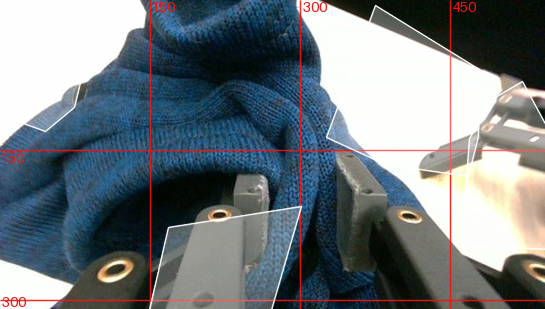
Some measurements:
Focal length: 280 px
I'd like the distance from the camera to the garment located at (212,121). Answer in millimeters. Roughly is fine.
101 mm
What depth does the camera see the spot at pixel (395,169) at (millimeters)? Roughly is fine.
210 mm
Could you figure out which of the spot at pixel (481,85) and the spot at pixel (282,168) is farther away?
the spot at pixel (481,85)
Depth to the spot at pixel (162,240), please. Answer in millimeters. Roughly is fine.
101 mm
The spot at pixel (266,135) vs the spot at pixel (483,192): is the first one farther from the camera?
no
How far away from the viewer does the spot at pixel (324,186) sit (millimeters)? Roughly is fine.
94 mm
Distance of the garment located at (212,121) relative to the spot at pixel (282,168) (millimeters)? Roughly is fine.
31 mm
